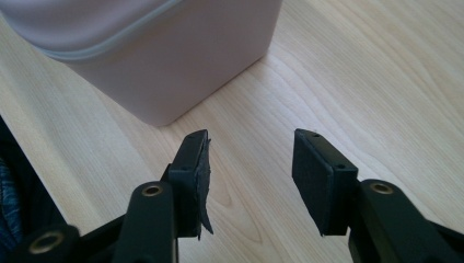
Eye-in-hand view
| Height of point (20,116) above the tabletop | 0.000 m |
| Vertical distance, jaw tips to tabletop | 0.104 m |
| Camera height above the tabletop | 0.214 m |
